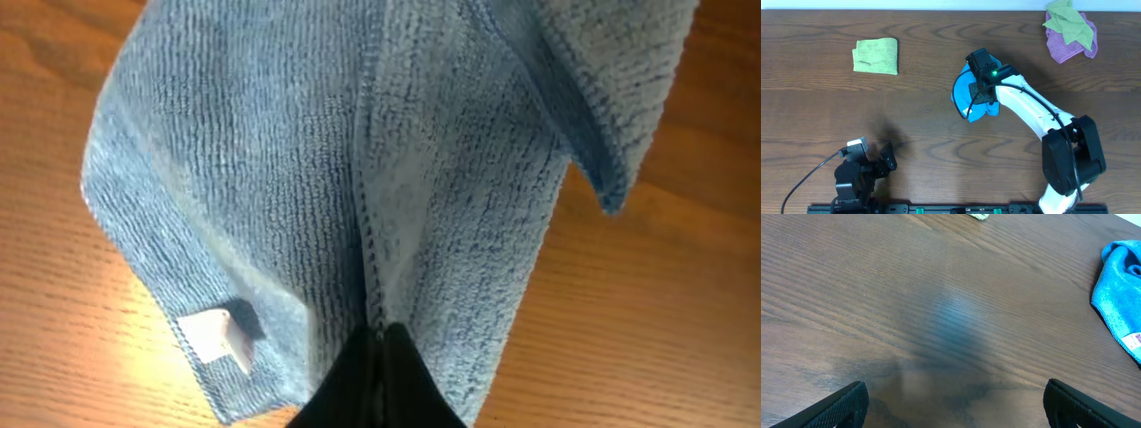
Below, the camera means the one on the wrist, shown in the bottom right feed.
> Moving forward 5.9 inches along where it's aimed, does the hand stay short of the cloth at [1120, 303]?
yes
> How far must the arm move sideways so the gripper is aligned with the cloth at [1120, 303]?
10.1 inches right
